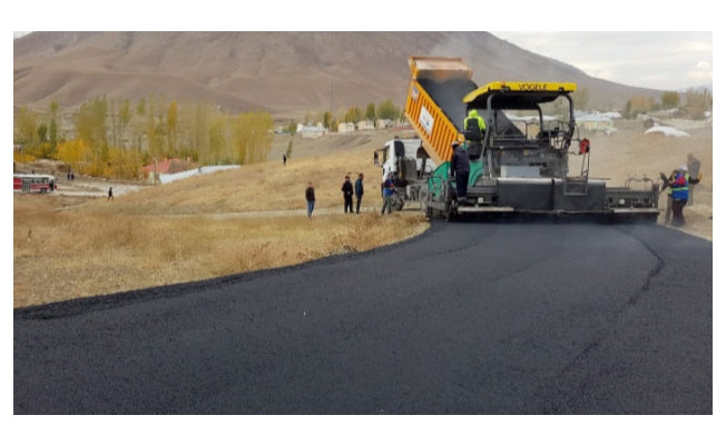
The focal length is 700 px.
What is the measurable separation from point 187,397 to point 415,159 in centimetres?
1914

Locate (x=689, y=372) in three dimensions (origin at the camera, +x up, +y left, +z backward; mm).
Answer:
(-1206, -2632, -5609)

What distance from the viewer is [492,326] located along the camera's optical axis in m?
6.70

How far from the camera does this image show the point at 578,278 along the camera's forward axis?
9.03 metres

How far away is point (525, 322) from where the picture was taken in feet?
22.5

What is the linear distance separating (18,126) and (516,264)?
1978 inches

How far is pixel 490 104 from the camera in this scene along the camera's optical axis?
15.8 meters

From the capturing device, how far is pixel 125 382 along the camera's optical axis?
538 centimetres

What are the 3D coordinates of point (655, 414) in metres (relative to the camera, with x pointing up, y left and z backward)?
(-1.35, -2.06, -4.90)

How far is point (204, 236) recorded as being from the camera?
18625mm

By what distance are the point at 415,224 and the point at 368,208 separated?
1360 cm

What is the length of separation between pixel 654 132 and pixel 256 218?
23691 millimetres

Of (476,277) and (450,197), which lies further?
(450,197)

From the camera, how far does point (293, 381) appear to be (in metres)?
5.29

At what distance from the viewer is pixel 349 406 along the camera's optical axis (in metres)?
4.90

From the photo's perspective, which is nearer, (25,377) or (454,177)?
(25,377)

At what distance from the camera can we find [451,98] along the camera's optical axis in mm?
19797

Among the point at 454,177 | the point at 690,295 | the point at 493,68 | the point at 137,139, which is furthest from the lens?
the point at 137,139

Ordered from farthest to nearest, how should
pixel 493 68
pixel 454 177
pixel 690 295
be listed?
pixel 493 68 > pixel 454 177 > pixel 690 295

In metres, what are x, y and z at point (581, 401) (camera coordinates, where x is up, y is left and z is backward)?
(-1.29, -1.57, -5.01)

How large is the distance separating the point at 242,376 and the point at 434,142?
15.2 m

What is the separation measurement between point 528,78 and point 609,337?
787 inches

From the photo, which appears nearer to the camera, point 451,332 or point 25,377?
point 25,377
